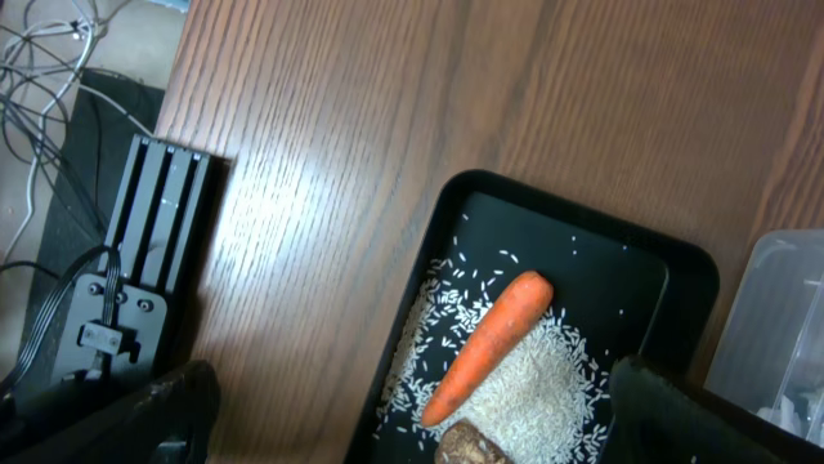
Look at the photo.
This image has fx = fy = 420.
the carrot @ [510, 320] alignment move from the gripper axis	Right 6.4cm and down 10.4cm.
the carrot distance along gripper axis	15.6cm.
